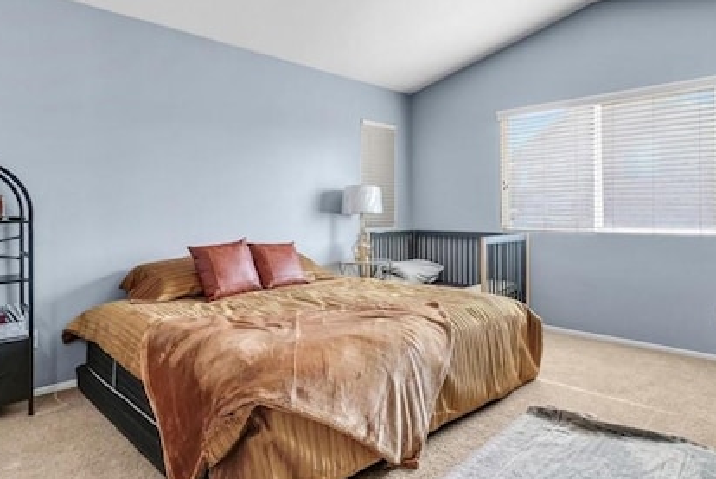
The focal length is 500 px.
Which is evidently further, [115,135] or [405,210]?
[405,210]

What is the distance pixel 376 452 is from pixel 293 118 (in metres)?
3.06

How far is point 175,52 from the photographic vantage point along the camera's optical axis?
3613 millimetres

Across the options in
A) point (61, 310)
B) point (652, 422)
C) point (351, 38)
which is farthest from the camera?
point (351, 38)

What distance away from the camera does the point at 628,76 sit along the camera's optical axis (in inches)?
147

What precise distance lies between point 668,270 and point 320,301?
2.68 m

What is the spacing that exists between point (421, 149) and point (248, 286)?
270 cm

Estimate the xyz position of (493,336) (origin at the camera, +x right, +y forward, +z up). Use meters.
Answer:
(0.78, 2.80, -0.54)

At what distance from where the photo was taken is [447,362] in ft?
7.96

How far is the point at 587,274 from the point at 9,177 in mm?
4148

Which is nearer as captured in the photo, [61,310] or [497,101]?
[61,310]

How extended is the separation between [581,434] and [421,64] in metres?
3.47

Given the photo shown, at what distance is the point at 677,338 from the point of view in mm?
3677

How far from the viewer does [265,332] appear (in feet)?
7.50

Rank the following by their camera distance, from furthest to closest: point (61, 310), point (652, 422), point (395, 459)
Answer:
point (61, 310), point (652, 422), point (395, 459)

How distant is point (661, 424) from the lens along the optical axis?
8.31ft

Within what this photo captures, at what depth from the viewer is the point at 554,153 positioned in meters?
4.29

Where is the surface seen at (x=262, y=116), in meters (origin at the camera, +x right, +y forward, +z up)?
(-0.79, 4.15, 1.04)

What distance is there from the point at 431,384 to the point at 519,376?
0.98 m

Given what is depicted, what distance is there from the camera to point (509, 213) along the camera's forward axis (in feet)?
15.2

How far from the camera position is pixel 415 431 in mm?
2221

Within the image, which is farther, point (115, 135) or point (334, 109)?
point (334, 109)

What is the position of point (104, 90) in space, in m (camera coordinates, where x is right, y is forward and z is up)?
(-1.66, 3.32, 0.99)
